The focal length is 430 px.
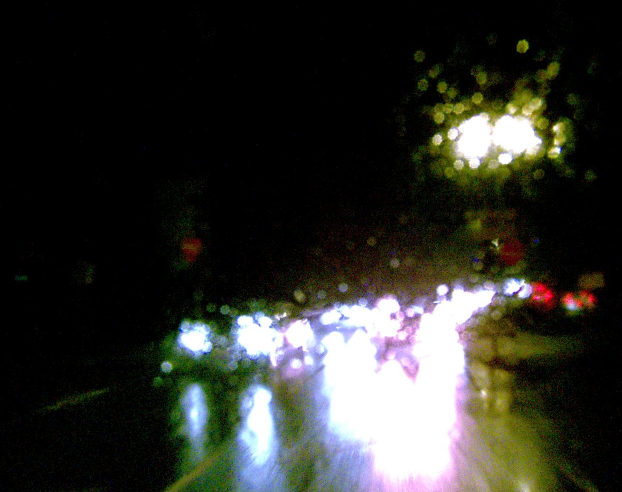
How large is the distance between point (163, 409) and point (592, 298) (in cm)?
3227

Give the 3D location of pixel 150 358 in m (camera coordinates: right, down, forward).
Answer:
(-4.81, 3.44, 13.53)

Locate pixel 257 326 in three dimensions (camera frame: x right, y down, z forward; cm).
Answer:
(-114, 174, 941)

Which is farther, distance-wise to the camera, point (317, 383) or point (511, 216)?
point (511, 216)

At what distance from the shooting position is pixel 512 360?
9665 mm

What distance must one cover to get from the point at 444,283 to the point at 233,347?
6997 millimetres

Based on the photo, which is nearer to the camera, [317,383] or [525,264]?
[317,383]

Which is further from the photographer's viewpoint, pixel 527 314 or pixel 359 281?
pixel 359 281

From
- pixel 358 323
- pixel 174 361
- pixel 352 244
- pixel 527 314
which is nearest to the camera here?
pixel 527 314

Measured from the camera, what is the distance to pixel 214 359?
30.2ft

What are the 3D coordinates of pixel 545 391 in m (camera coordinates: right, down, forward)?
(5.04, 3.09, 8.46)

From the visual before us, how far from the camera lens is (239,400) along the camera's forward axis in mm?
7242

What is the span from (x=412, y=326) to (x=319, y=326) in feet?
39.7

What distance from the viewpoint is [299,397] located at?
730 centimetres

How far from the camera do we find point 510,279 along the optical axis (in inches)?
886

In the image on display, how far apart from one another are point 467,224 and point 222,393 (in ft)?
27.9

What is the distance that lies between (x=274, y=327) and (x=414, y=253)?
5.30 meters

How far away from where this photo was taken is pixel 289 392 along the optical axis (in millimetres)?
7735

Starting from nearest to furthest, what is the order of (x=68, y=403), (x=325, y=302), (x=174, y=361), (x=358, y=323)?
(x=68, y=403) → (x=174, y=361) → (x=358, y=323) → (x=325, y=302)

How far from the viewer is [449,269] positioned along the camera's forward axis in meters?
13.0

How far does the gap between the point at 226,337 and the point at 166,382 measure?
152 centimetres

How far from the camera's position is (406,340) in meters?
12.8

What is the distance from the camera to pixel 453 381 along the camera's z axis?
8.20 meters
